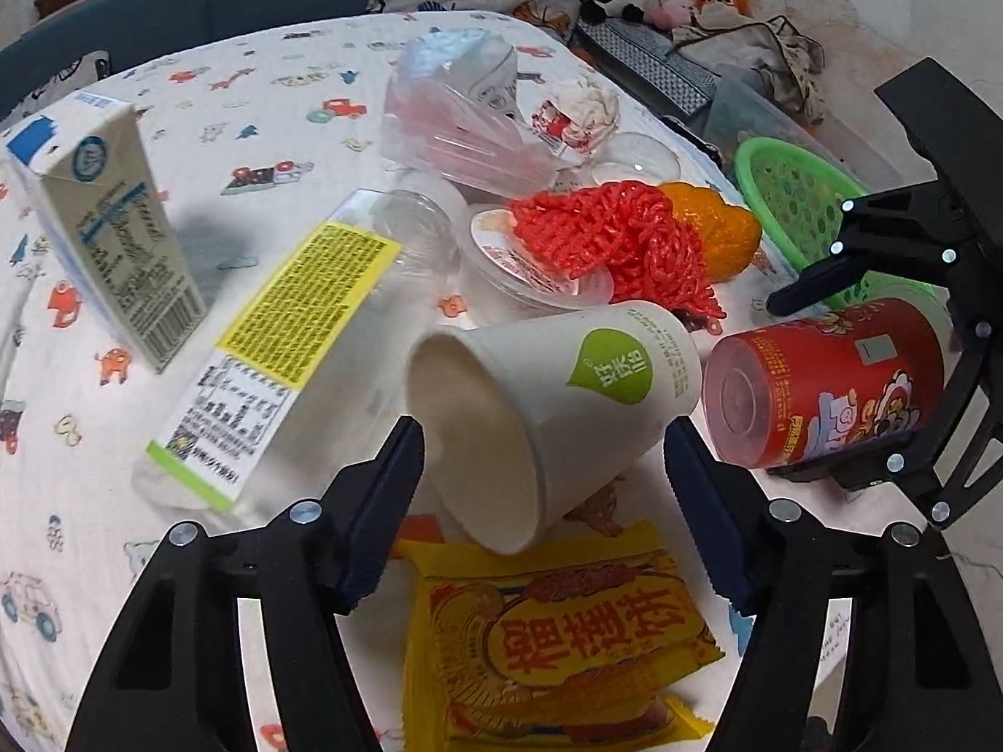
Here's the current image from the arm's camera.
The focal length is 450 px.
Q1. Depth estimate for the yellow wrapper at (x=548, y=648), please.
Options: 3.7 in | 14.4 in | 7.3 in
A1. 3.7 in

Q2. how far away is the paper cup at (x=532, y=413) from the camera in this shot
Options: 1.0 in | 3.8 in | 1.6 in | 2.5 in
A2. 3.8 in

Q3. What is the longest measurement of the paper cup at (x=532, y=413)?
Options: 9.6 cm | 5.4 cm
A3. 9.6 cm

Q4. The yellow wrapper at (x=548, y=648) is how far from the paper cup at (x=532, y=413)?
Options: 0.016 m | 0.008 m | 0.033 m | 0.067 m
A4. 0.067 m

